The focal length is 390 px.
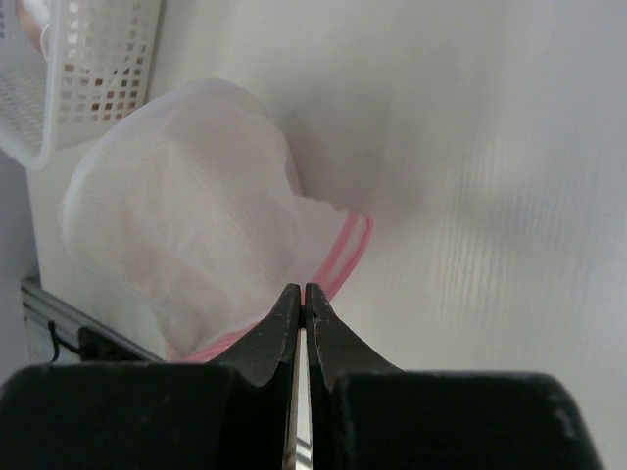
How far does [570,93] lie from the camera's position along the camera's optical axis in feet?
0.630

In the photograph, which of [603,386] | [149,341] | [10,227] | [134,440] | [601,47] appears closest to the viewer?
[134,440]

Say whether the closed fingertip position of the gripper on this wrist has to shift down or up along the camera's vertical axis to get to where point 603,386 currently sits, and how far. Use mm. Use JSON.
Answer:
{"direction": "down", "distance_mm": 62}

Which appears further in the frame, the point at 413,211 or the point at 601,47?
the point at 413,211

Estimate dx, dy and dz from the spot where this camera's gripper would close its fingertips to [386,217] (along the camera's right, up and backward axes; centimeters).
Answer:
(5.3, 3.4, -11.2)

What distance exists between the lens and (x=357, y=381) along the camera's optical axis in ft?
0.108

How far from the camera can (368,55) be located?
246 mm

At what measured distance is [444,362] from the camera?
0.259 m

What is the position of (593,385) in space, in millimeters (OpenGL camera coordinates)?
(156, -82, -212)

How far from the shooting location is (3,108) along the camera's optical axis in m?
0.369

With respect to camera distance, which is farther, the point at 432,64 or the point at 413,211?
the point at 413,211

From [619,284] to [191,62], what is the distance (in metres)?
0.349

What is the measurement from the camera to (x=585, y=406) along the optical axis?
8.50 inches

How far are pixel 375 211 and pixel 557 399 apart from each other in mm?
235

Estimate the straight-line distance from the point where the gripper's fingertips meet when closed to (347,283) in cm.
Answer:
14.4

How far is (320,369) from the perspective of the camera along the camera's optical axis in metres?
0.071

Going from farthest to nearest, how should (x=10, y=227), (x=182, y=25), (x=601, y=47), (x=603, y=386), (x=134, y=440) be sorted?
1. (x=10, y=227)
2. (x=182, y=25)
3. (x=603, y=386)
4. (x=601, y=47)
5. (x=134, y=440)

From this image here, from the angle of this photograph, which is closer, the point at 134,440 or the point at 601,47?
the point at 134,440

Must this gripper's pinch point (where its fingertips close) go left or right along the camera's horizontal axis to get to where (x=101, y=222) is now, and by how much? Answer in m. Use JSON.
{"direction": "left", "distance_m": 0.093}

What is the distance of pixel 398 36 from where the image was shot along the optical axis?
234mm

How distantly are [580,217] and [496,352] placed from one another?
94 mm

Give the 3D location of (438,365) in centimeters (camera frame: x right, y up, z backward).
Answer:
(8.6, -8.7, -26.2)

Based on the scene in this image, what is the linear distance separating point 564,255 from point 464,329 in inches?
2.93

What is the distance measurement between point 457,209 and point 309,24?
162 millimetres

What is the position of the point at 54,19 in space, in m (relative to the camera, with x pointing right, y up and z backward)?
(-0.174, 0.147, -0.255)

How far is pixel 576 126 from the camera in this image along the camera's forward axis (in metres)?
0.193

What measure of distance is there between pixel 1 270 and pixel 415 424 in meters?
0.800
